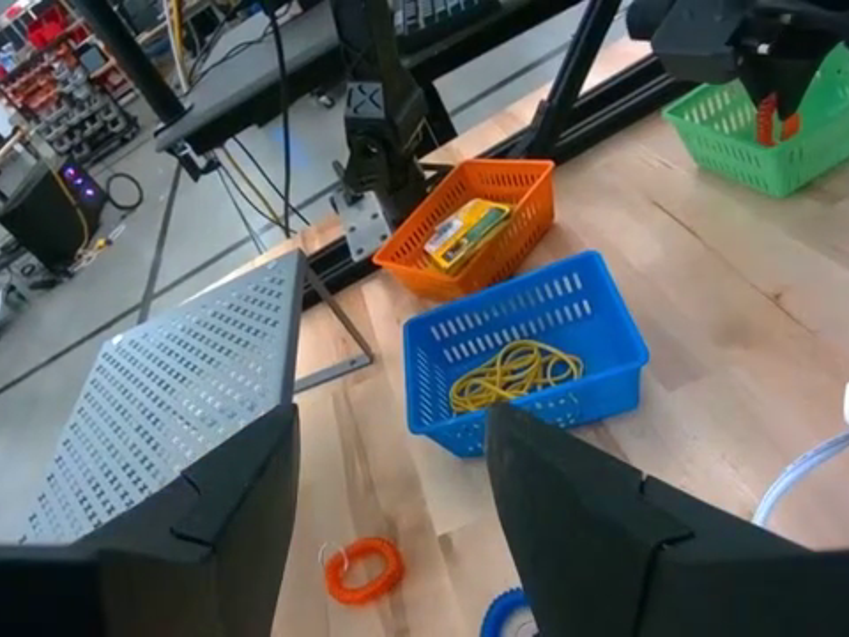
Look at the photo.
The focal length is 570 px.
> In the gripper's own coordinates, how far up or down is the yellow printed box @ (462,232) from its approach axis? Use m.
down by 0.042 meters
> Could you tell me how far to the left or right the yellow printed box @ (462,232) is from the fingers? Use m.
right by 0.093 meters
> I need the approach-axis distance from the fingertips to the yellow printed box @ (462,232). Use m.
0.411 meters
